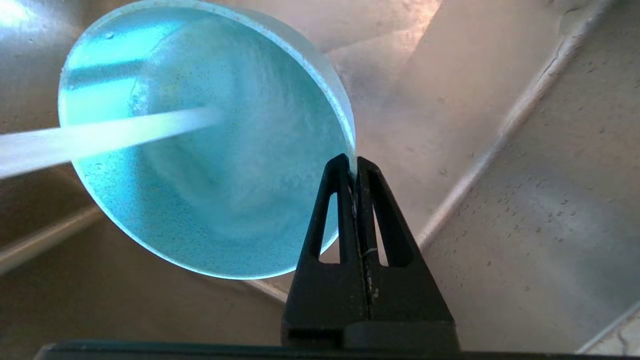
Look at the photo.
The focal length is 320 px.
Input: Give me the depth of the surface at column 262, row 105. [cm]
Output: 16.8
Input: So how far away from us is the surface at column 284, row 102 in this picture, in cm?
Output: 16.3
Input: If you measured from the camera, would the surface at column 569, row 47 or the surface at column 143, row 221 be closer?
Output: surface at column 143, row 221
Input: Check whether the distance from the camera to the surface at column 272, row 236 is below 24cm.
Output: yes
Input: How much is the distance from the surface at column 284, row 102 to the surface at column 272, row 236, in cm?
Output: 7.4
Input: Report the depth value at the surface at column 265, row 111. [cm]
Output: 17.0
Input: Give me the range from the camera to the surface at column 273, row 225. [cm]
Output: 18.5
